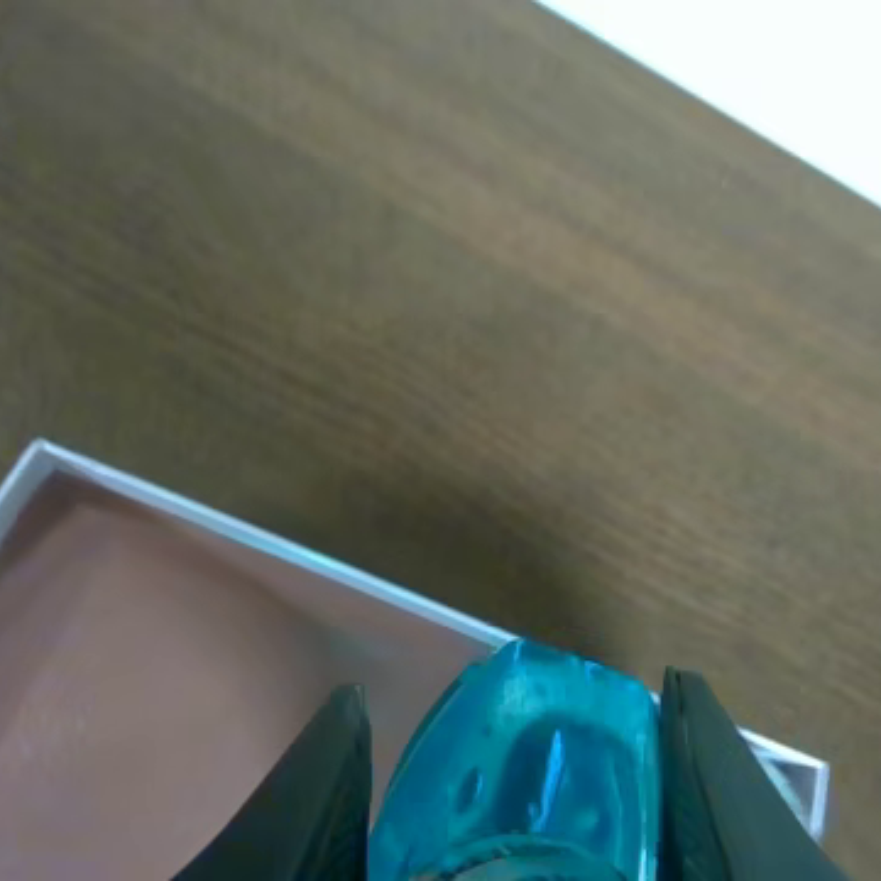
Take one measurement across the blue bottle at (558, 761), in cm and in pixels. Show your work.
Real size ≈ 2.5 cm
Opposite edges: (402, 761), (659, 761)
Size in the image = 659 − 402 = 257 px
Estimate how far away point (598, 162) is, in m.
0.361
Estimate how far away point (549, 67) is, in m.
0.375
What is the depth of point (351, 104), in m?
0.337
